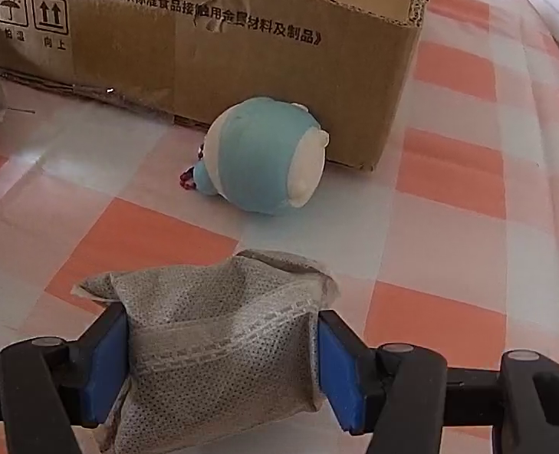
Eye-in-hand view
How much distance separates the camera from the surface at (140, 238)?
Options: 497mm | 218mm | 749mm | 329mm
218mm
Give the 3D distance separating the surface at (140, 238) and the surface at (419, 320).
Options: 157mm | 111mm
111mm
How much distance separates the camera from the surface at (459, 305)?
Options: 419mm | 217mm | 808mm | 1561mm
217mm
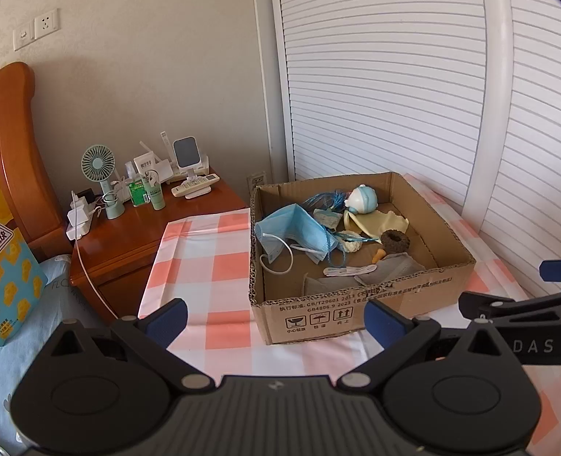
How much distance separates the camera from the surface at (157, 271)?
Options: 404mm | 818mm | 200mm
404mm
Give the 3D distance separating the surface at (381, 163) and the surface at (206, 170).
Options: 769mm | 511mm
511mm
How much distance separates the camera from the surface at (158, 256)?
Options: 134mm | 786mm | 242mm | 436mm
436mm
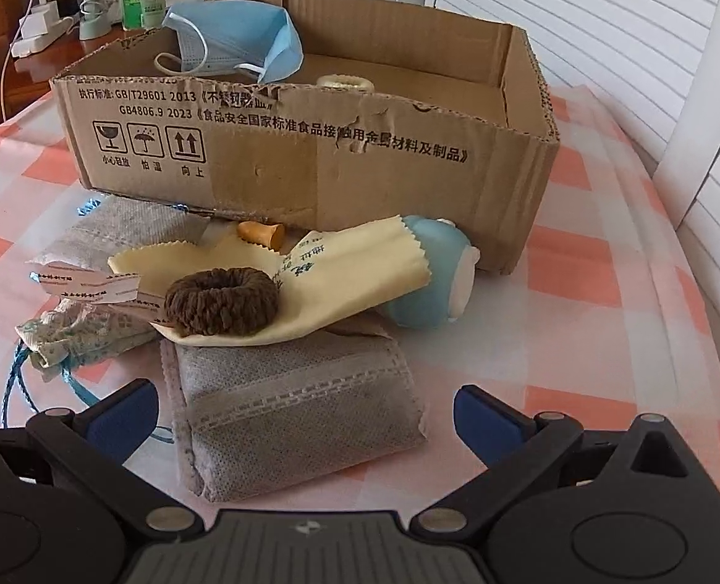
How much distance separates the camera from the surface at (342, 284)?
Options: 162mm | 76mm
162mm
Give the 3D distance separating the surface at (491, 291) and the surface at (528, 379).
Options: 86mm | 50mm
50mm
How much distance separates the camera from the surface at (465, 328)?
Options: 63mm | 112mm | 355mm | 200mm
200mm
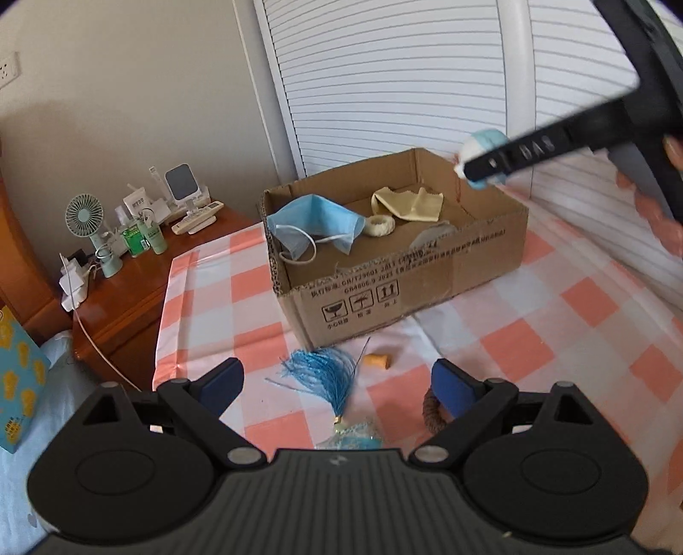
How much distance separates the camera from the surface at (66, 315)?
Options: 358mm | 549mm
549mm
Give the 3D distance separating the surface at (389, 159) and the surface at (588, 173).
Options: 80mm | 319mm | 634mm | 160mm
319mm
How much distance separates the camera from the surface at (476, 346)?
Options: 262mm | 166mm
262mm
